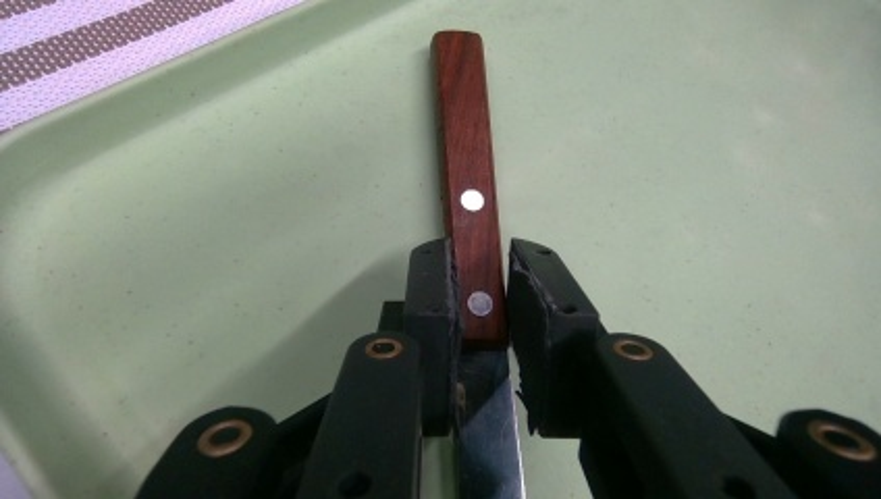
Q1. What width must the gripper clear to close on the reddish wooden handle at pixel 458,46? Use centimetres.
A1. 1.2

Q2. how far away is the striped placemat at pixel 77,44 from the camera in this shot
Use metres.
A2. 0.125

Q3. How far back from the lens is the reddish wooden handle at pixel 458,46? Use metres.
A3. 0.129

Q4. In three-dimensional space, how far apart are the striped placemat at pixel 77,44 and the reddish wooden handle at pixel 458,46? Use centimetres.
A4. 10.7

